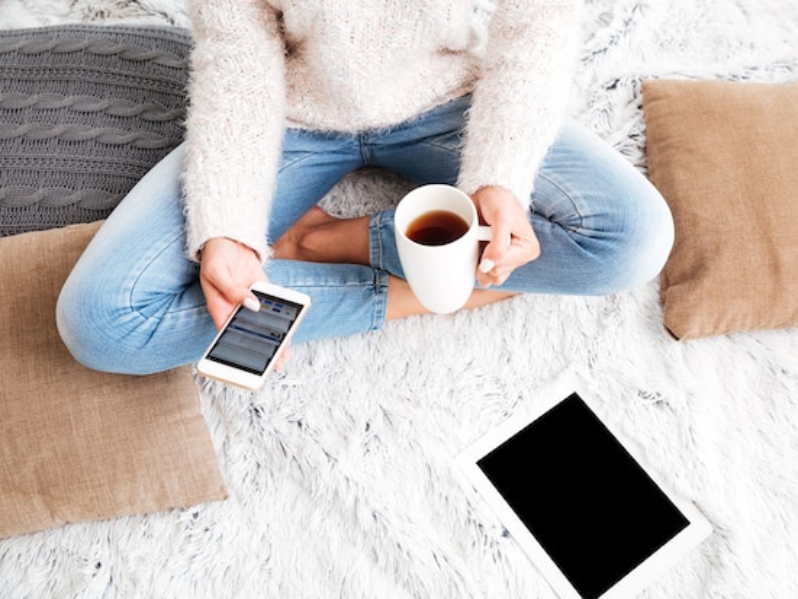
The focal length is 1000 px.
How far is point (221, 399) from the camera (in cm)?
128.8
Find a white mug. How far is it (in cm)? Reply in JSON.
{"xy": [438, 255], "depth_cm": 101.4}
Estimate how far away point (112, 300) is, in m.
1.119
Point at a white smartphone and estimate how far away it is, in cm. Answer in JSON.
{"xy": [254, 337], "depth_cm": 107.4}
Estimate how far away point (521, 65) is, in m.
1.132
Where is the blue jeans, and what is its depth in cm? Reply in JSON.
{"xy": [166, 289], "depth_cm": 114.9}
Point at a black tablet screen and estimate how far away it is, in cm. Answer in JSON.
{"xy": [582, 496], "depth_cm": 123.8}
